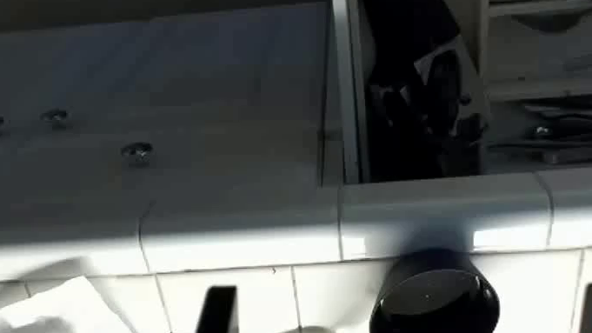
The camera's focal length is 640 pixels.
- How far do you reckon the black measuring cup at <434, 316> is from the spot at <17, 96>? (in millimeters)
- about 660 mm
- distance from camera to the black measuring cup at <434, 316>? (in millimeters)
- about 493 mm
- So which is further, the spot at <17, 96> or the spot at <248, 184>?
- the spot at <17, 96>
